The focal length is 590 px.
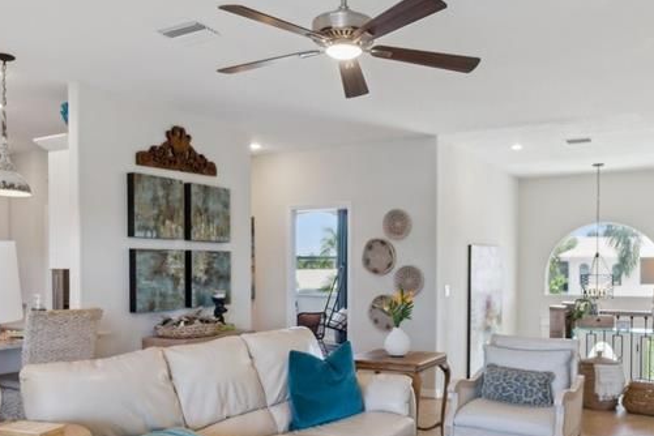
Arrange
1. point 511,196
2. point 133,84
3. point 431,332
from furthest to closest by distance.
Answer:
point 511,196 > point 431,332 > point 133,84

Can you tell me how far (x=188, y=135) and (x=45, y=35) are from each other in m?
1.88

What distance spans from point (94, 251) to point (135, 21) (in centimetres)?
196

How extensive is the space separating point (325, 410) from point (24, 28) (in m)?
2.78

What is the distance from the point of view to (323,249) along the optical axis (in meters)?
7.41

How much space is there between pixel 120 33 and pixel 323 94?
1.66m

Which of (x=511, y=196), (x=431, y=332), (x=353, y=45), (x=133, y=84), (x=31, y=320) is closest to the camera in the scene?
(x=353, y=45)

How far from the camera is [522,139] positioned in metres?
6.47

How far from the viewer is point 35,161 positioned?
24.4 feet

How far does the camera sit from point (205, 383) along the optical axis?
3067 millimetres

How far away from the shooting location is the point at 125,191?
5.00 metres

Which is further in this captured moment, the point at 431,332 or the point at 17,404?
the point at 431,332

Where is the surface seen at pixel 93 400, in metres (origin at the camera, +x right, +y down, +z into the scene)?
(-0.99, 0.78, 2.51)

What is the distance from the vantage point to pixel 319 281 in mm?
7404

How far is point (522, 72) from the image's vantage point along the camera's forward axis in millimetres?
4228

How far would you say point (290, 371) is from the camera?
11.2ft

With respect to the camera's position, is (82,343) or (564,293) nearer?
(82,343)

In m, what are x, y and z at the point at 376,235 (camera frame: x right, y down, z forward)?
(0.56, 0.22, 6.55)

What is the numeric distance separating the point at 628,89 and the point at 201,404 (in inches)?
151

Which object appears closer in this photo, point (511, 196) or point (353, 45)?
point (353, 45)

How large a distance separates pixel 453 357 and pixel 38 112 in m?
4.79

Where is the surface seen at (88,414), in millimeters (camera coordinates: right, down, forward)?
(-998, 834, 2467)

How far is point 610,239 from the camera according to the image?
8.72 meters
